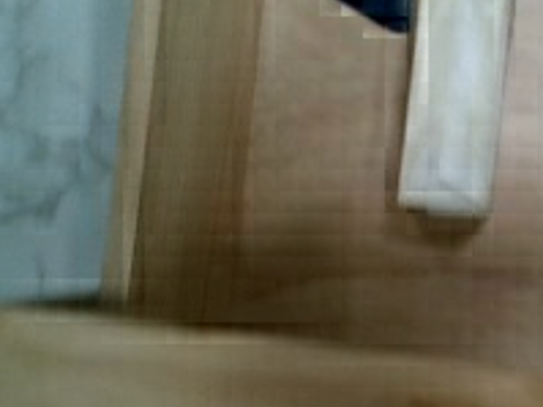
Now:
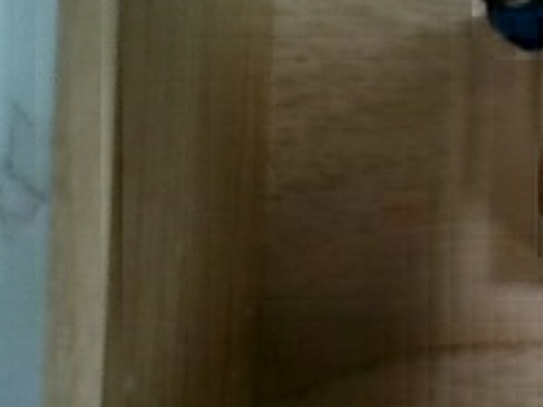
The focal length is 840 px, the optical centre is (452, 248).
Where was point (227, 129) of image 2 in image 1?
[218, 121]
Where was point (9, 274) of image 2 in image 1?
[82, 217]
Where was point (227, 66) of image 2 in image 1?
[220, 84]
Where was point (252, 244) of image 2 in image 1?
[233, 195]
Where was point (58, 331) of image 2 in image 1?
[115, 207]
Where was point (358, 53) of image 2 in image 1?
[308, 81]
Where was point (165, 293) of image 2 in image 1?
[172, 202]
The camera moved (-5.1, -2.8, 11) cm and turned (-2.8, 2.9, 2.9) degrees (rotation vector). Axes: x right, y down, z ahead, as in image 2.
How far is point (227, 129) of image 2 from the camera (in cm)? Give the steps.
Match in image 1: (218, 121)
Lens distortion: small
Corrected for the turn = (218, 121) rotated by (2.8, -2.9, -2.9) degrees = (162, 90)
Shift in x = 162 − 227 = -65 px
Pixels from centre = 162 − 452 = -290 px
Depth = (focal length × move right − pixels from centre × move ahead) / shift = (840 × (-5.1) − (-290) × 11) / (-65) = (-4284 − (-3190)) / (-65) = -1094 / (-65) = 16.8 cm
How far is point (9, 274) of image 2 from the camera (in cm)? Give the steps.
Match in image 1: (82, 217)
Lens distortion: small
Corrected for the turn = (82, 217) rotated by (2.8, -2.9, -2.9) degrees = (27, 195)
Shift in y = 195 − 274 = -79 px
Pixels from centre = 195 − 248 = -53 px
Depth = (focal length × move down − pixels from centre × move ahead) / shift = (840 × (-2.8) − (-53) × 11) / (-79) = (-2352 − (-583)) / (-79) = -1769 / (-79) = 22.4 cm
